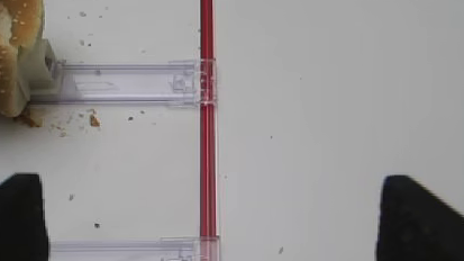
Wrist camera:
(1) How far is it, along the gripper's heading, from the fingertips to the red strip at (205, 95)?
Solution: 26.8 centimeters
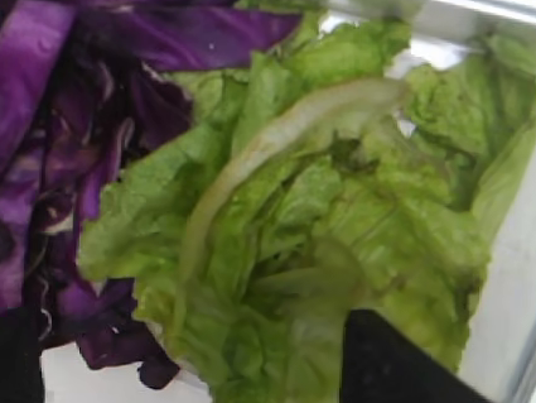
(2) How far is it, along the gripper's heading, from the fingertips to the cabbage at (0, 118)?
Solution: 7.0 centimeters
